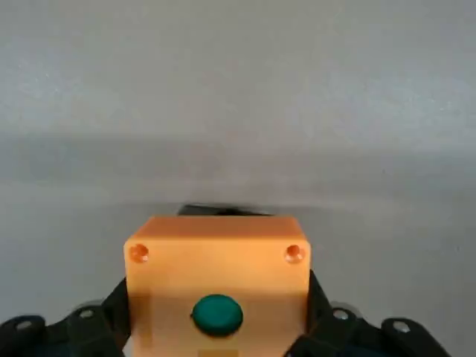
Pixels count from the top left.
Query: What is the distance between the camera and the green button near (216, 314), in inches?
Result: 4.7 in
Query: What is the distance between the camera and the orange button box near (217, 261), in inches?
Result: 4.6 in
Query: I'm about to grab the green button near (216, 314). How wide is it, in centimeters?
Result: 2.2 cm
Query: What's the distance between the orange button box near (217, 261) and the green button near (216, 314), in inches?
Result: 0.9 in
